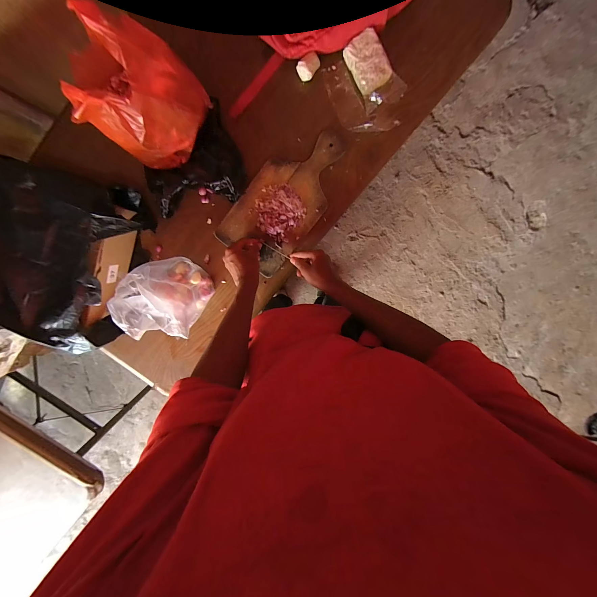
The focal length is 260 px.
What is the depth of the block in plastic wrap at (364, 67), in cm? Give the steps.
Edge pixels: (354, 37), (380, 87)
Actual span ≈ 12.0 cm
Span in pixels = √((380 - 354)² + (87 - 37)²) = 56 px
Depth = focal length · actual span / span in pixels = 260 · 12.0 / 56 = 55.7 cm
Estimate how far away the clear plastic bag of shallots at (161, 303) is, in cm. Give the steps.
Edge pixels: (109, 300), (210, 299)
Actual span ≈ 20.6 cm
Span in pixels = √((210 - 109)² + (300 - 299)²) = 101 px
Depth = focal length · actual span / span in pixels = 260 · 20.6 / 101 = 53.0 cm
